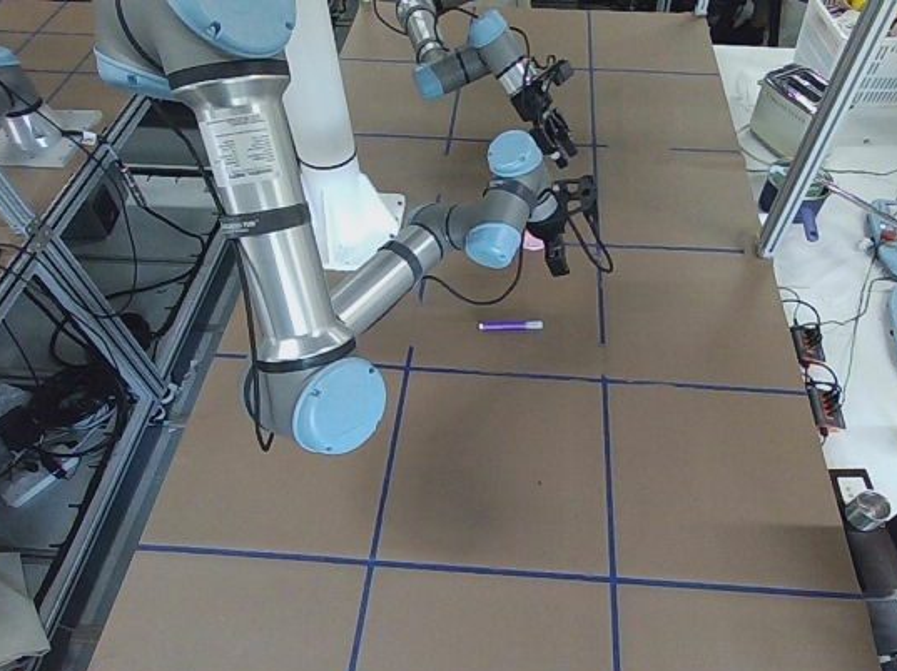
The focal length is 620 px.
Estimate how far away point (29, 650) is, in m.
1.583
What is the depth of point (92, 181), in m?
1.725
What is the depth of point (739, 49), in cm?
220.4
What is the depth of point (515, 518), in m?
1.069
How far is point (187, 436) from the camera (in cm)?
115.9
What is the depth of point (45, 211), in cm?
159.1
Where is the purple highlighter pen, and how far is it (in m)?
(521, 326), 1.314 m
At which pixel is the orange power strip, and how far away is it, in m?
(809, 343), 1.375 m
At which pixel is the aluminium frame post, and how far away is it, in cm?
(837, 114), 113.3 cm
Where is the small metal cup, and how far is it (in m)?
(869, 511), 1.095 m
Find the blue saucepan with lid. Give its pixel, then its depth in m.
(820, 186), 1.629 m
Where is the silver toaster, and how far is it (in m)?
(787, 99), 1.746 m
